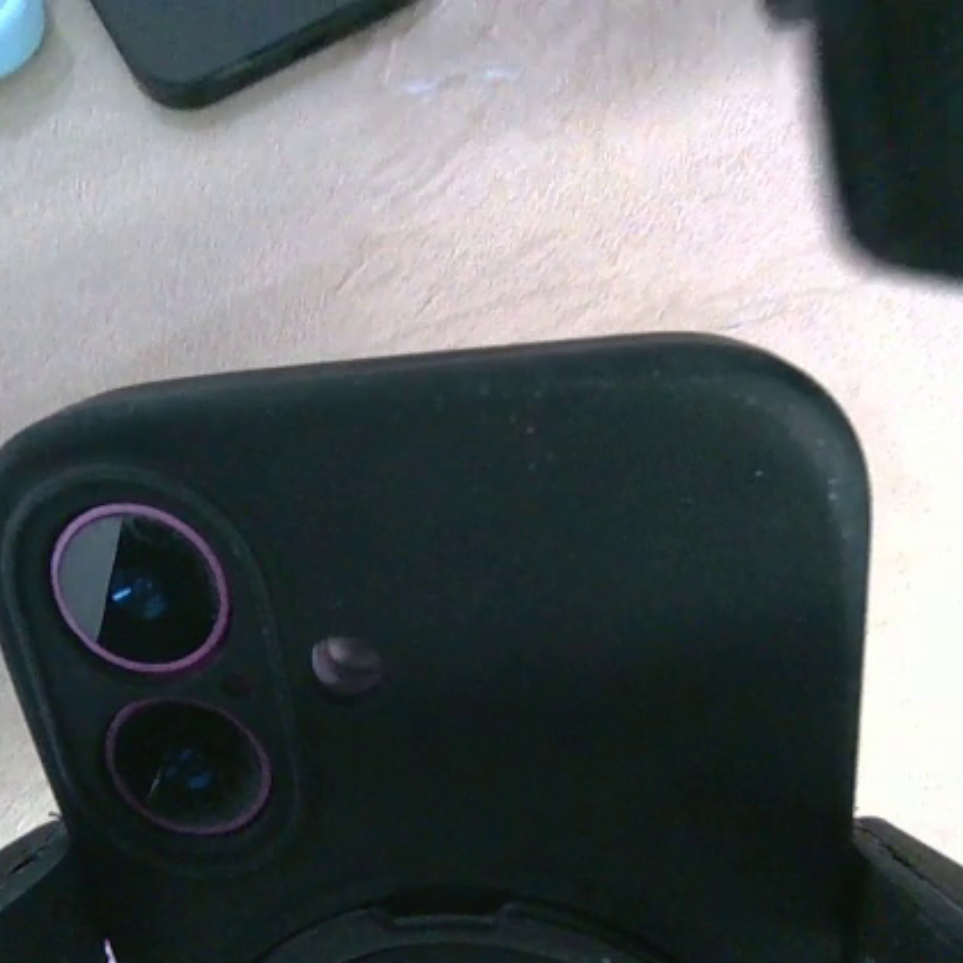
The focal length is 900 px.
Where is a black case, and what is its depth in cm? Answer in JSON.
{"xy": [584, 596], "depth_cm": 7.0}
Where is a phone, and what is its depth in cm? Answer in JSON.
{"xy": [141, 589], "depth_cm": 7.3}
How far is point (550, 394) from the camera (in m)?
0.065
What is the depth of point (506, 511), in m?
0.068
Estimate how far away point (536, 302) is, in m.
0.190
